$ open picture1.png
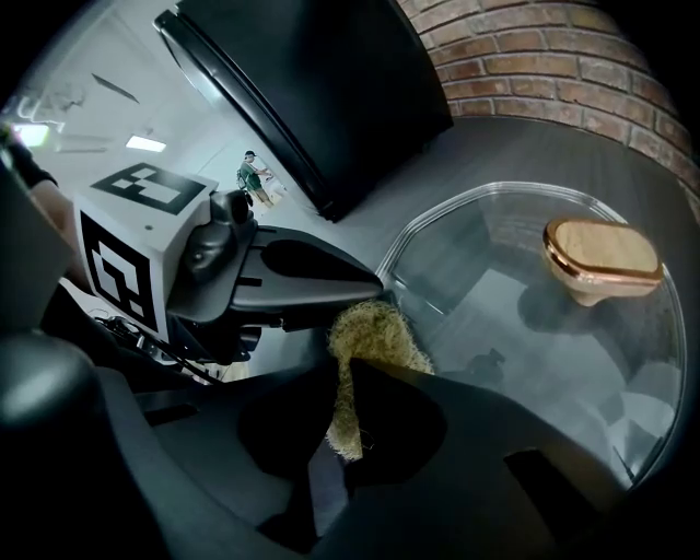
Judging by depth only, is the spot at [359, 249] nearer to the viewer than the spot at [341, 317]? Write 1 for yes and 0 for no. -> 0
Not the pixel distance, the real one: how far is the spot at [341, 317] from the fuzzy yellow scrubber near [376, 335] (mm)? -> approximately 28 mm
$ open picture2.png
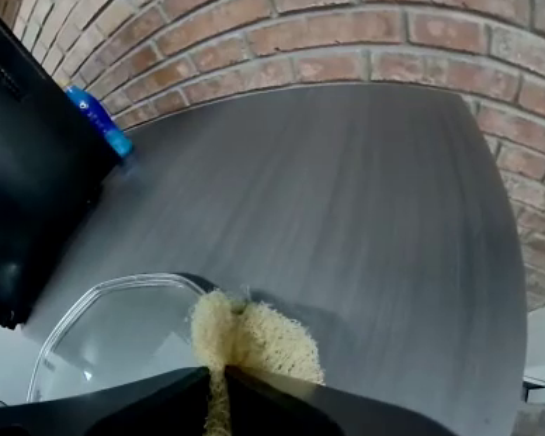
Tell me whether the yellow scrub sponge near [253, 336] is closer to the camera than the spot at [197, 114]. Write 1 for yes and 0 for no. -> 1
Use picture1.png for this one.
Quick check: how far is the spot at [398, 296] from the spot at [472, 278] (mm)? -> approximately 65 mm
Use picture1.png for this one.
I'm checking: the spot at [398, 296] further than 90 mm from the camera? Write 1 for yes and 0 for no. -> 1
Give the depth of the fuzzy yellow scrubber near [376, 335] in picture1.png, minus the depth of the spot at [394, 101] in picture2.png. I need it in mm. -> -159 mm
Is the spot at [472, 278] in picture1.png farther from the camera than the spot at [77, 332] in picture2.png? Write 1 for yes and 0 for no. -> 0
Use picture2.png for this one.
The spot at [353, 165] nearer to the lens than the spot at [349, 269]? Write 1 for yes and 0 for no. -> 0
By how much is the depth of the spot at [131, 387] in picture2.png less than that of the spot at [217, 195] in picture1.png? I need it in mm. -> 29 mm
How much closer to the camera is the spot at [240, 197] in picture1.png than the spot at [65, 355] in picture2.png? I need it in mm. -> 36 mm
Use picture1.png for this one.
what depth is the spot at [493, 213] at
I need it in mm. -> approximately 137 mm
